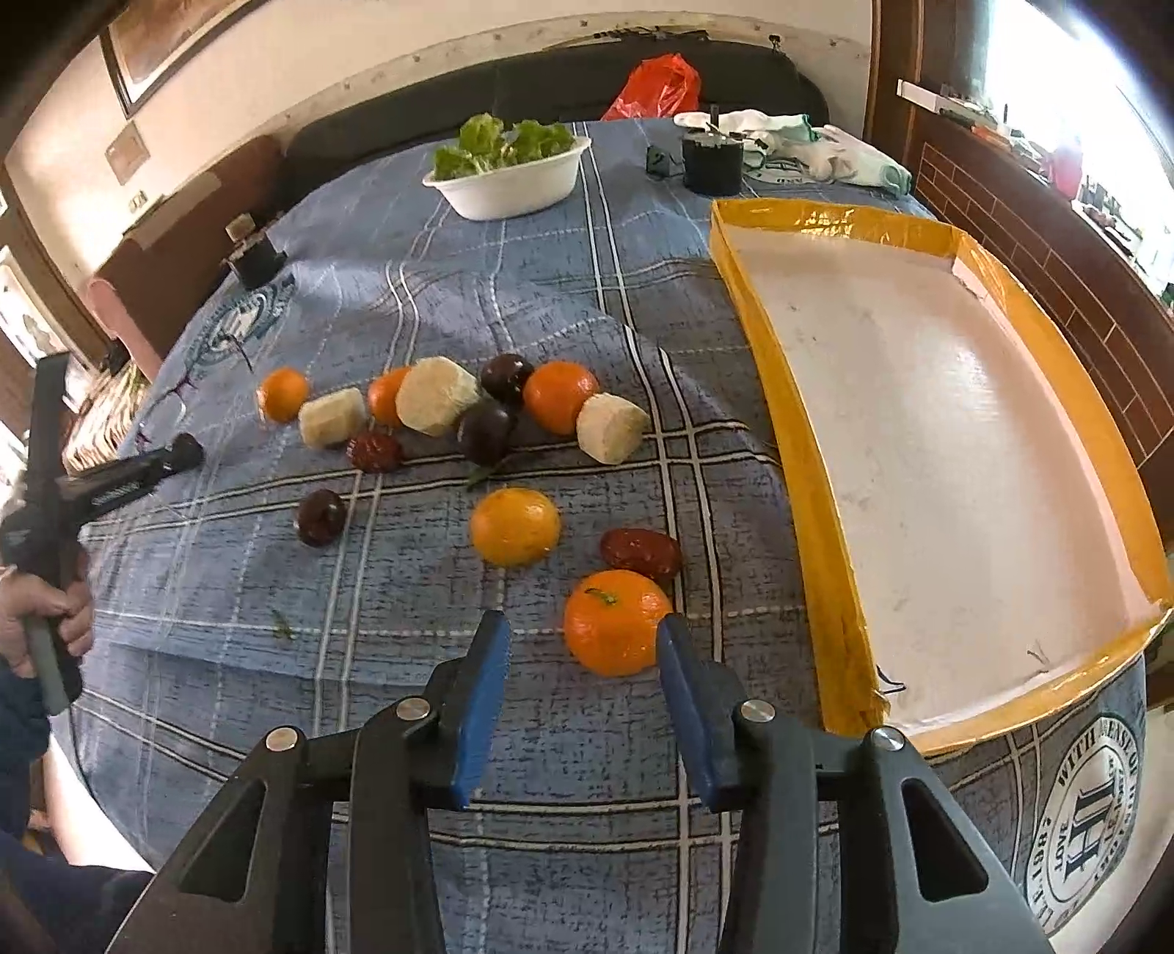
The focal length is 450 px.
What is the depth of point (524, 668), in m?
0.162
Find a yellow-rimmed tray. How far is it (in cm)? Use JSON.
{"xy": [764, 353], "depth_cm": 18.3}
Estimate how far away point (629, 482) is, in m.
0.196
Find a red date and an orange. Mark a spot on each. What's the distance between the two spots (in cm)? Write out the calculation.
Red date: at (640, 552), depth ≈ 16.7 cm
Orange: at (617, 622), depth ≈ 14.1 cm
Gap in the image plane ≈ 2.3 cm
Depth gap = 16.7 − 14.1 = 2.6 cm
Straight-line distance = √(gap in the image plane² + depth gap²) = √(2.3² + 2.6²) = 3.5 cm
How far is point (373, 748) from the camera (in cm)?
6.3
